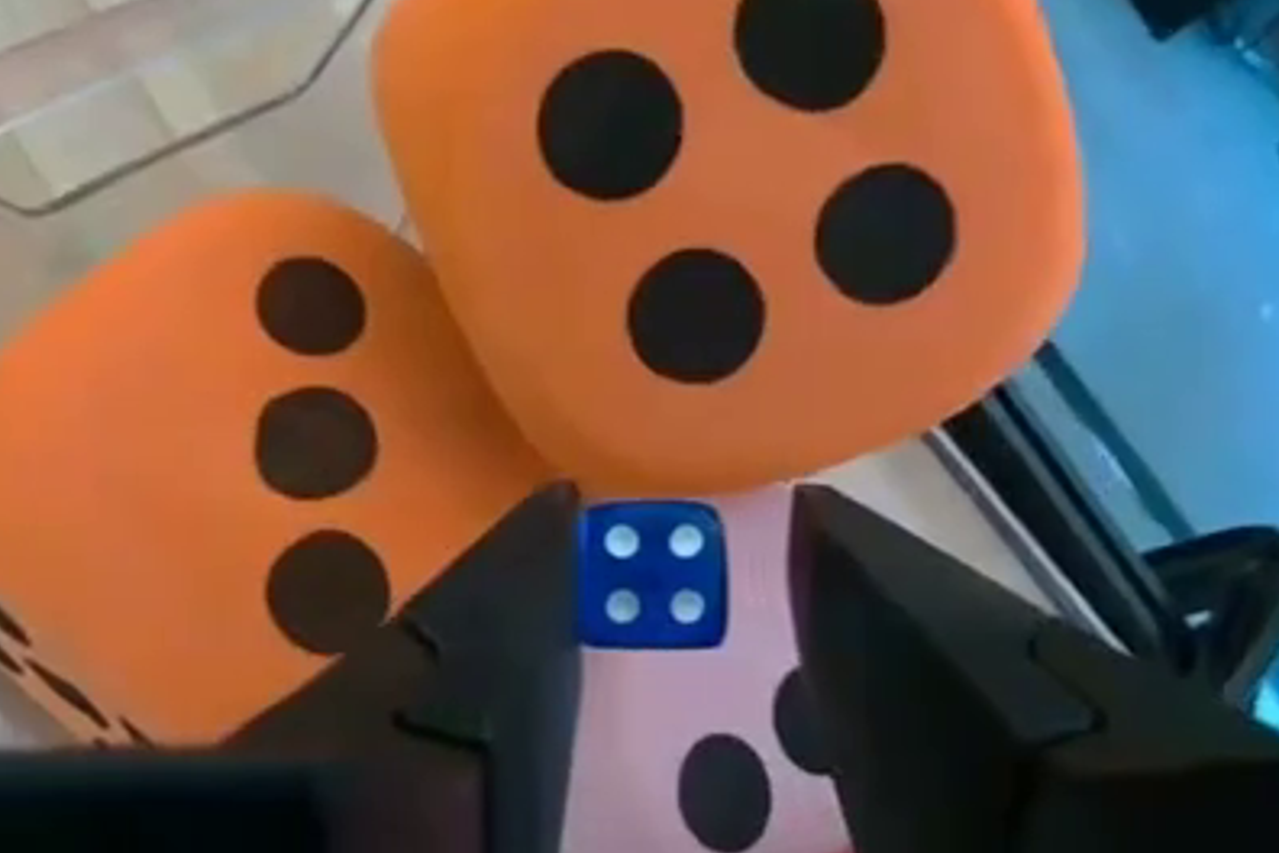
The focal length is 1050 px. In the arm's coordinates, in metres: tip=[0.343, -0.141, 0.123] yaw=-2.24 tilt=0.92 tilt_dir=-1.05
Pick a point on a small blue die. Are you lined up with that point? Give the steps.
Small blue die: at (650, 576)
Spot straight below the gripper: (700, 528)
Offset right in the picture: about -0.007 m
Offset up in the picture: about -0.006 m
Picture right, in the arm's axes = (cos(yaw), sin(yaw)) = (cos(-2.24), sin(-2.24)) = (-0.620, -0.784)
Picture up, in the arm's axes = (-sin(yaw), cos(yaw)) = (0.784, -0.620)
Move = offset right * picture right + offset up * picture up = -0.007 * (-0.620, -0.784) + (-0.006) * (0.784, -0.620) = (0.000, 0.009) m
Target = tip + move = (0.343, -0.141) + (0.000, 0.009) = (0.343, -0.132) m
Distance to move = sqrt(0.000^2 + 0.009^2) = 0.009 m
Lined up (within 0.02 m)? 0.009 < 0.02, so yes
